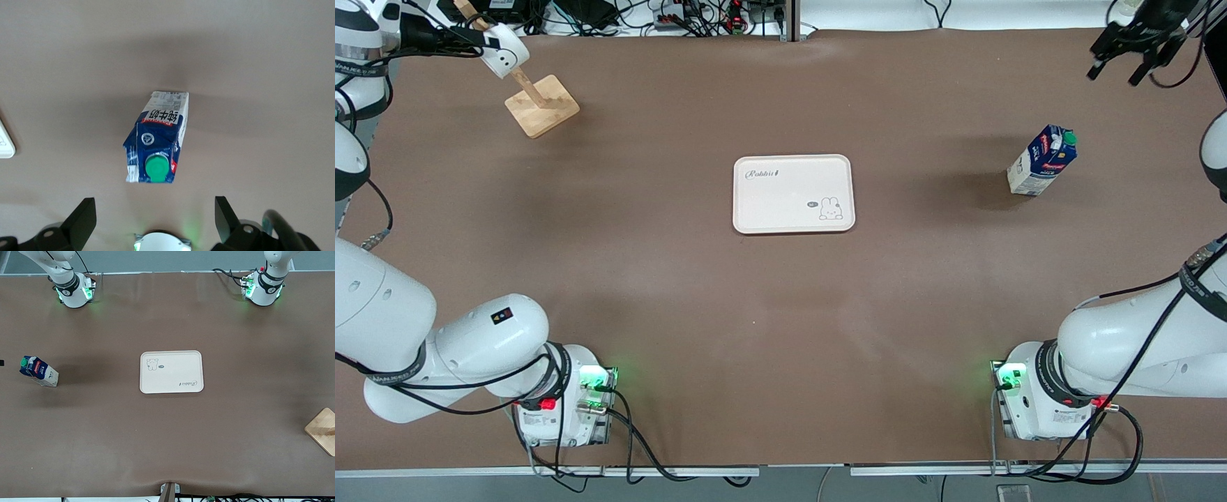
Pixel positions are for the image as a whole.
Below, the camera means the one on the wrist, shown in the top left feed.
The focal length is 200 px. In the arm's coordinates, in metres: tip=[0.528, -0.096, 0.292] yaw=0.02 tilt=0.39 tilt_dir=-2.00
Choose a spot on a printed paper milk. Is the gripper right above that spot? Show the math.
Printed paper milk: at (156, 137)
Going straight down, the gripper lands at: (179, 116)
Gap right in the image ≈ -0.025 m
Gap up in the image ≈ -0.007 m
Image right, in the arm's axes = (cos(yaw), sin(yaw)) = (cos(0.02), sin(0.02)) = (1.000, 0.020)
Image up, in the arm's axes = (-sin(yaw), cos(yaw)) = (-0.020, 1.000)
Move = gap right × image right + gap up × image up = -0.025 × (1.000, 0.020) + (-0.007) × (-0.020, 1.000) = (-0.025, -0.007) m
Target = tip + move = (0.528, -0.096) + (-0.025, -0.007) = (0.503, -0.103) m
Distance to move = √((-0.025)² + (-0.007)²) = 0.026 m
Lined up (within 0.02 m)? 0.026 ≥ 0.02, so no
